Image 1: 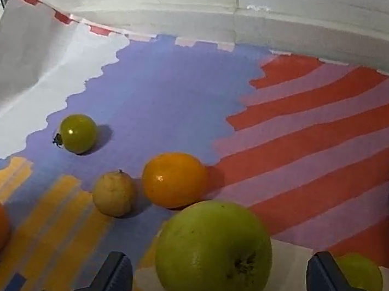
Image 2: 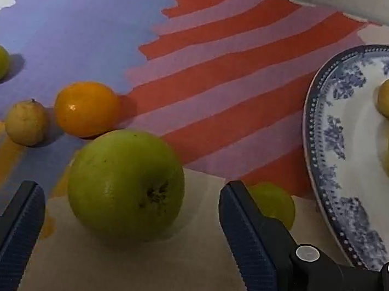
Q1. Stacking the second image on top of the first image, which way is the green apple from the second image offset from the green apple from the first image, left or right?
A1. Left.

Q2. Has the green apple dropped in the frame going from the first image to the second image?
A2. No.

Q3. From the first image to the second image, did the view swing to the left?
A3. No.

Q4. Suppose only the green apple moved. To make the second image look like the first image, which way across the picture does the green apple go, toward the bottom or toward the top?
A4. Toward the bottom.

